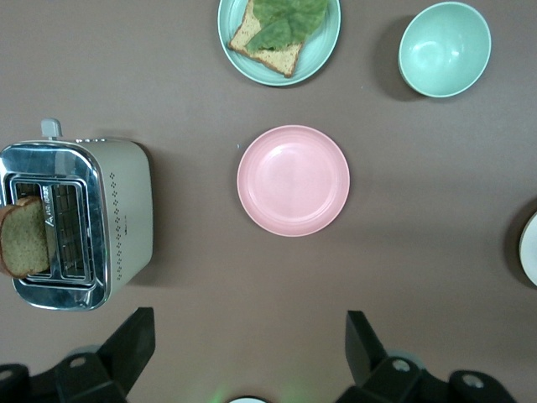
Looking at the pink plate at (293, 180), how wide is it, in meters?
0.202 m.
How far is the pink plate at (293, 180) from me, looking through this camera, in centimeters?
59.8 cm.
